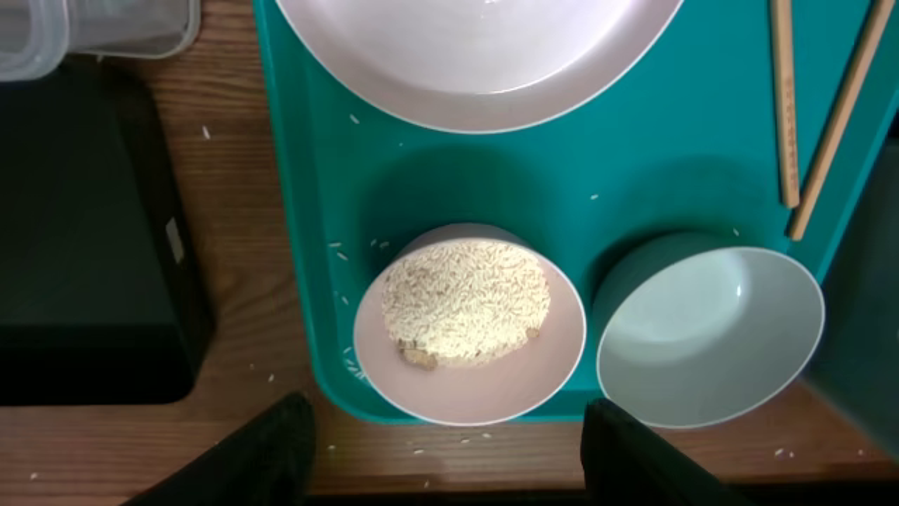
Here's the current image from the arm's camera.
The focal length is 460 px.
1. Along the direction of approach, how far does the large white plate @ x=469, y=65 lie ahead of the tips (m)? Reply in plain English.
Along the tool axis, the large white plate @ x=469, y=65 sits beyond the tool tip by 0.165 m.
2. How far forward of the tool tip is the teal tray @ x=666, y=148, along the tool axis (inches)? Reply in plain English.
For the fingertips to be even with the teal tray @ x=666, y=148, the arm must advance 6.8 in.
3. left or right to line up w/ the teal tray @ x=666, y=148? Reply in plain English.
To bring the tool in line with the teal tray @ x=666, y=148, nudge it right.
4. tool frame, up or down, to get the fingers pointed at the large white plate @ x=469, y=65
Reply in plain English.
For pointing at the large white plate @ x=469, y=65, the required vertical shift in gripper coordinates is up.
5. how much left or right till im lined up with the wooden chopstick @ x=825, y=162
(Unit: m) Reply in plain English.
Compared with the fingertips, the wooden chopstick @ x=825, y=162 sits off to the side by 0.201 m to the right.
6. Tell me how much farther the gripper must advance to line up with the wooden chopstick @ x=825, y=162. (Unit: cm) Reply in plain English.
Moving straight along its axis, the tool tip reaches the level of the wooden chopstick @ x=825, y=162 after 16.9 cm.
